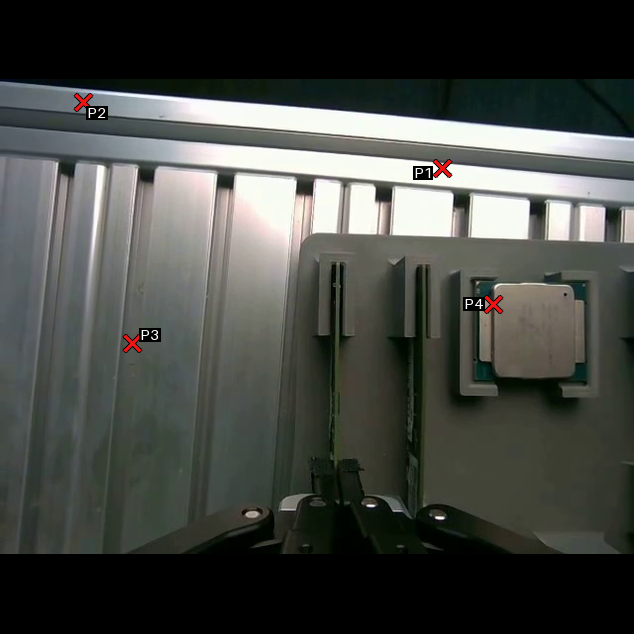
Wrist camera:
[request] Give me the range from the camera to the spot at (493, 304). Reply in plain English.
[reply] Seen from the camera, the spot at (493, 304) lies at a depth of 6.8 inches.
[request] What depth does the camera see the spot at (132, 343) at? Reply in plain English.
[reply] The spot at (132, 343) is at a depth of 7.5 inches.
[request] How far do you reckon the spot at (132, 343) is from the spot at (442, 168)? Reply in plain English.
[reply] The distance from the spot at (132, 343) to the spot at (442, 168) is 7.0 inches.
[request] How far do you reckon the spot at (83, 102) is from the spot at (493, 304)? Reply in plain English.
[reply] Between the spot at (83, 102) and the spot at (493, 304), the distance is 8.7 inches.
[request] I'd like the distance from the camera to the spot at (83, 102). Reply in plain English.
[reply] The distance between the lens and the spot at (83, 102) is 7.6 inches.
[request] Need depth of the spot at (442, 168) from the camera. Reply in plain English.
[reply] Looking through the camera, the spot at (442, 168) is about 7.8 inches away.
